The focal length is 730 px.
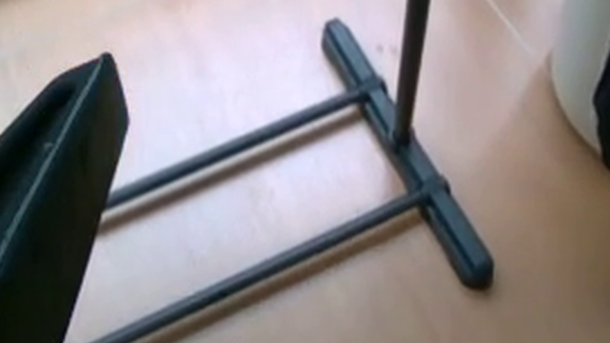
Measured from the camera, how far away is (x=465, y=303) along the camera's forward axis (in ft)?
2.62

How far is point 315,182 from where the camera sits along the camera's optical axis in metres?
0.87

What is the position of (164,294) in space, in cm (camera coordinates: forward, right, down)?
(81.6, -14.8, 13.0)

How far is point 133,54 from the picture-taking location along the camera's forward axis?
3.125 ft

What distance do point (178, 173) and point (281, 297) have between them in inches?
7.22

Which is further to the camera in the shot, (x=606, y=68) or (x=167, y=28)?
(x=167, y=28)

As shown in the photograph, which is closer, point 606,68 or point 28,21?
point 606,68

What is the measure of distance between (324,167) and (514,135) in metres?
0.24

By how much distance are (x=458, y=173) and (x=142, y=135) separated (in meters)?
0.38

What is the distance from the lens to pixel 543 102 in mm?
910

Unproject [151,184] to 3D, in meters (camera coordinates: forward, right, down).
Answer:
(0.850, -0.171, 0.013)

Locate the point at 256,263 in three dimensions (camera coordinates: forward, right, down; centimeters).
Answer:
(82.7, -5.0, 9.9)

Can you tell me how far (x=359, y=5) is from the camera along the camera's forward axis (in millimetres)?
978

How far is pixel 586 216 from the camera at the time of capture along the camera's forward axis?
84.0 centimetres

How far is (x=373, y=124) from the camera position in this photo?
2.929 feet

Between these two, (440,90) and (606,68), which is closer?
(606,68)

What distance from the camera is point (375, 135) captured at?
2.928ft

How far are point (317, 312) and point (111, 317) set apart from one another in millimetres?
218

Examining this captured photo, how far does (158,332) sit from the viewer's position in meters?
0.80

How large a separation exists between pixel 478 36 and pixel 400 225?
29.1cm

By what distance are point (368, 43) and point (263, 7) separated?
0.495ft
